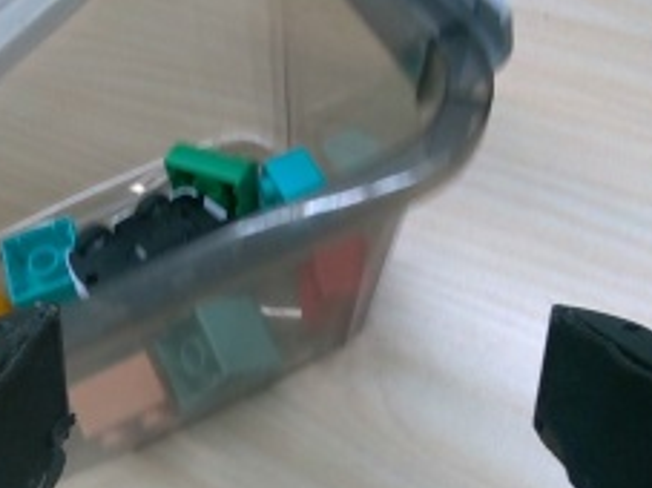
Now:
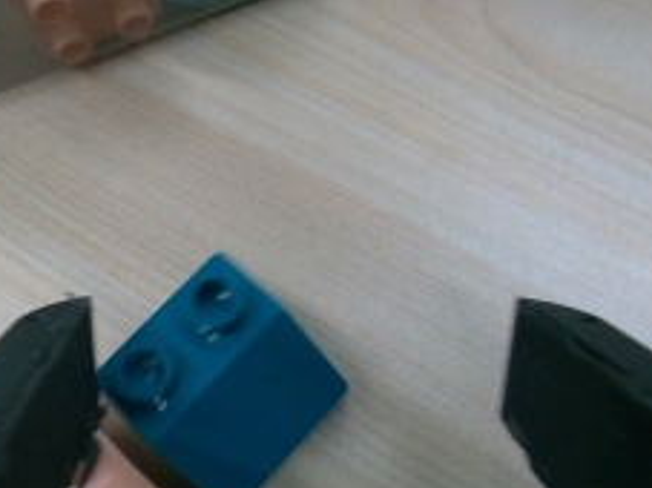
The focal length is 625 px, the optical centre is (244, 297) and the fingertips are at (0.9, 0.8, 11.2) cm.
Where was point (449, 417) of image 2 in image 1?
out of view
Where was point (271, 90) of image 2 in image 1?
[251, 461]
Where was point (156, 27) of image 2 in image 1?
[181, 421]
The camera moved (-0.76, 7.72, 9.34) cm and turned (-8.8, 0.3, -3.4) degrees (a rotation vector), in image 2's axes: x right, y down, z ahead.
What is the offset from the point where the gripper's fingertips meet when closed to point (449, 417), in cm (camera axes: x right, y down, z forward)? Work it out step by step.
Match in image 1: out of view, so can't triangulate
Depth ≈ 12.5 cm
Right of the camera = (x − centre x) × depth / focal length = (449 − 244) × 12.5 / 625 = 4.1 cm
Down from the camera = (y − centre y) × depth / focal length = (417 − 297) × 12.5 / 625 = 2.4 cm
From the fingertips = (right, down, depth) − fingertips = (4.1, 2.4, 12.5) − (0.9, 0.8, 11.2) = (3.2, 1.6, 1.3) cm
If I closed now, would that point be between the fingertips? no
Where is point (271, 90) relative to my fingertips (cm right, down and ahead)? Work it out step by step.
Match in image 1: (251, 461)
Lens distortion: small
Without the rotation = (251, 461) rotated by (8.8, -0.3, 3.4) degrees = (241, 362)
Disparity in y = 362 − 90 = 272 px
Pixels from centre = 362 − 297 = 65 px
Depth = (focal length × move down − pixels from centre × move ahead) / disparity = (625 × 7.72 − 65 × 9.34) / 272 = (4825 − 607.1) / 272 = 4217.9 / 272 = 15.5 cm
Right of the camera = (x − centre x) × depth / focal length = (271 − 244) × 15.5 / 625 = 0.7 cm
Down from the camera = (y − centre y) × depth / focal length = (90 − 297) × 15.5 / 625 = -5.1 cm
From the fingertips = (right, down, depth) − fingertips = (0.7, -5.1, 15.5) − (0.9, 0.8, 11.2) = (-0.2, -5.9, 4.3) cm
If I closed now, would that point be between the fingertips? no
